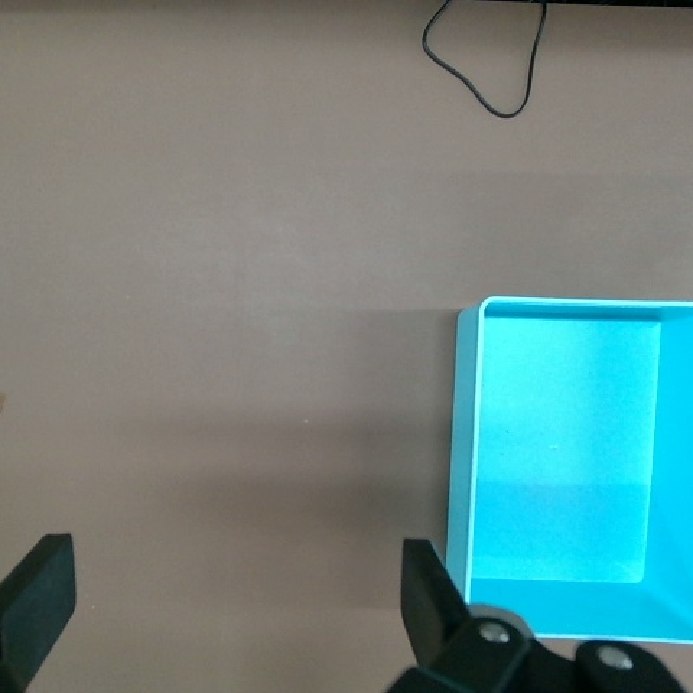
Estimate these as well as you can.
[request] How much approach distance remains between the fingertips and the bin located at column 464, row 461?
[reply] 15.1 inches.
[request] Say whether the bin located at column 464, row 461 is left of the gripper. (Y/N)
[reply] N.
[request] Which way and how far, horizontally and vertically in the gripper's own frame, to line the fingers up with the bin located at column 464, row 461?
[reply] 7.8 inches right; 3.9 inches down.
